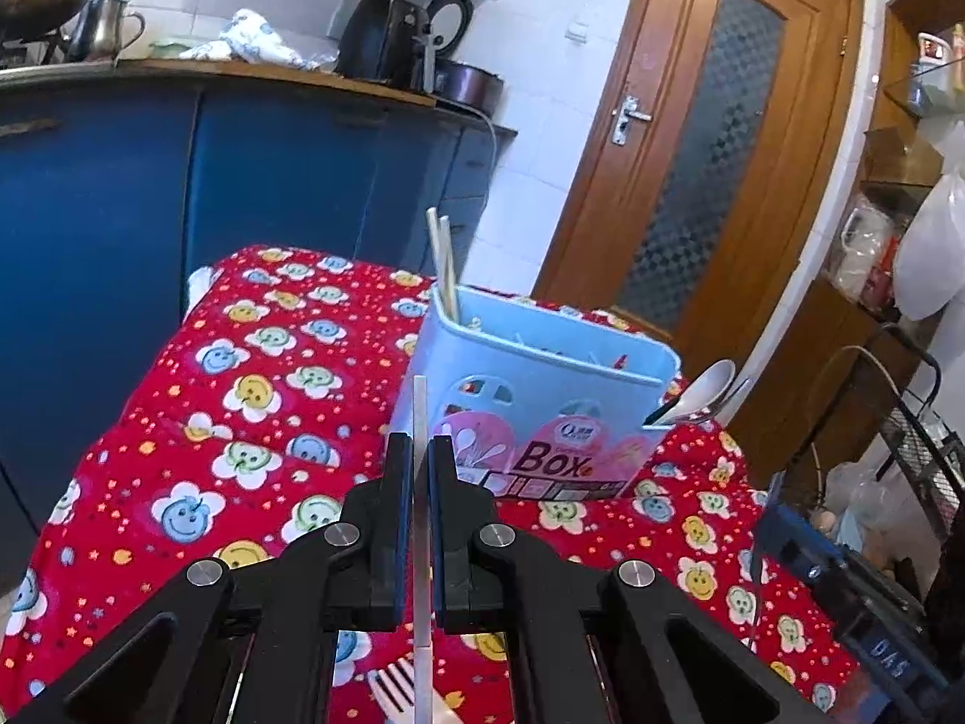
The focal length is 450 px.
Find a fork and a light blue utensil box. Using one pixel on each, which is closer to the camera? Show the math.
Fork: pixel (391, 684), depth ≈ 15.2 cm
Light blue utensil box: pixel (543, 399), depth ≈ 24.0 cm
Depths: 15.2 < 24.0
Closer to the camera: fork
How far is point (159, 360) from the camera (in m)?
0.292
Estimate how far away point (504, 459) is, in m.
0.259
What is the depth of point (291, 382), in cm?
31.5
